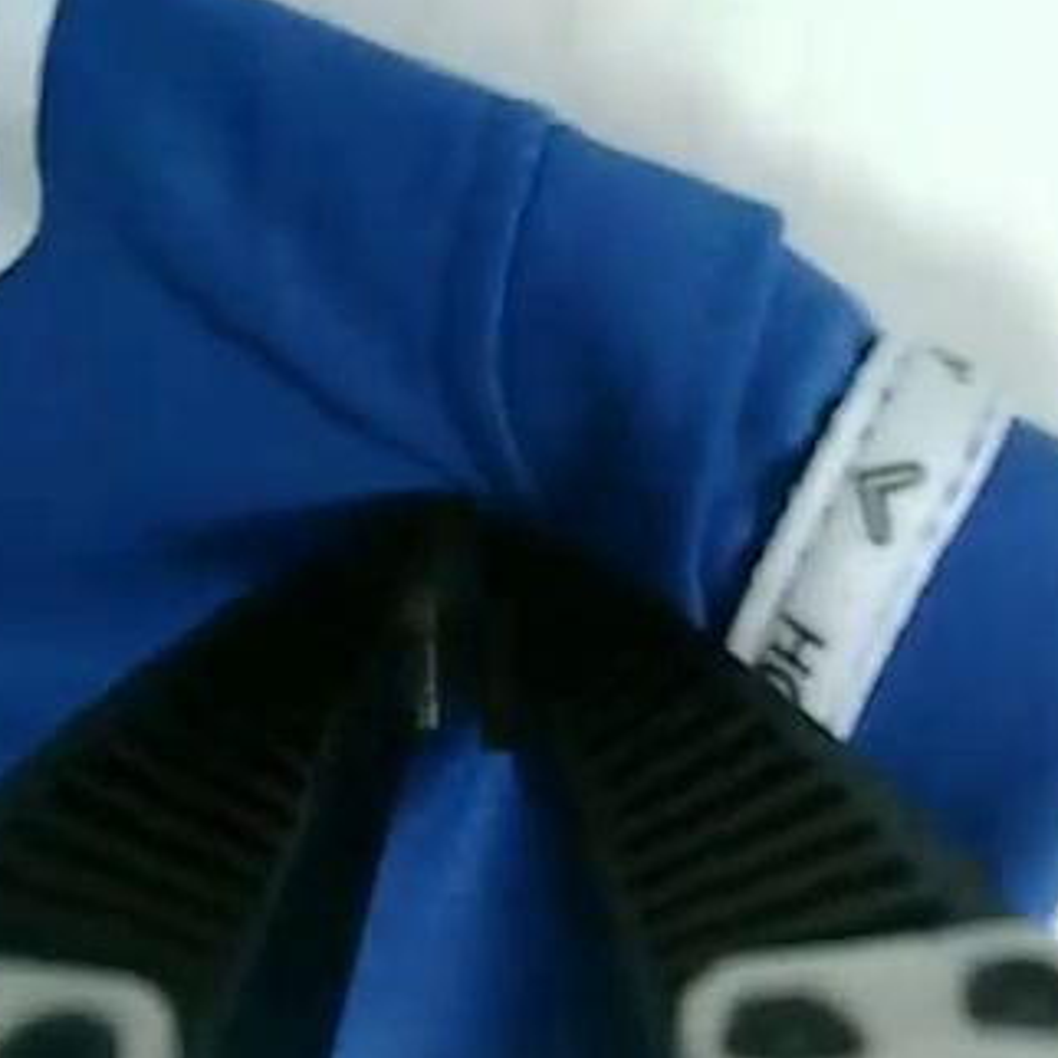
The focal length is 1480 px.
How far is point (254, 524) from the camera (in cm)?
12.0
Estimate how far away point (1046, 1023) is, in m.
0.073
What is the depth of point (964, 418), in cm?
11.0
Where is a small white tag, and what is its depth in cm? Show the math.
Position in the image: (898, 468)
Opposite edges: (795, 492), (934, 566)
Size in the image = sqrt((934 - 795)^2 + (566 - 492)^2) = 157 px
Actual size ≈ 1.2 cm
Distance = focal length * actual size / size in the image = 1480 * 1.2 / 157 = 11.3 cm
